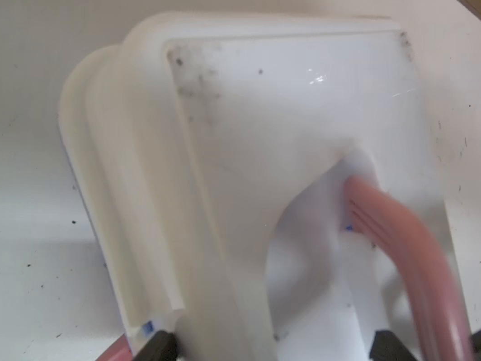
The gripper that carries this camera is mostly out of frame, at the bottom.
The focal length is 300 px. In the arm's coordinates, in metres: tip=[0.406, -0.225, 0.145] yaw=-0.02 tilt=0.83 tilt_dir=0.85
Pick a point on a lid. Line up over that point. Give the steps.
Lid: pixel (294, 103)
Going straight down, the gripper lands at: (273, 351)
Offset right in the picture ≈ 0.004 m
Offset up in the picture ≈ 0.073 m
Picture right, in the arm's axes = (cos(yaw), sin(yaw)) = (cos(-0.02), sin(-0.02)) = (1.000, -0.020)
Picture up, in the arm's axes = (-sin(yaw), cos(yaw)) = (0.020, 1.000)
Move = offset right × picture right + offset up × picture up = 0.004 × (1.000, -0.020) + 0.073 × (0.020, 1.000) = (0.005, 0.073) m
Target = tip + move = (0.406, -0.225) + (0.005, 0.073) = (0.411, -0.152) m
Distance to move = √(0.005² + 0.073²) = 0.073 m
Lined up already (within 0.02 m)? 0.073 ≥ 0.02, so no
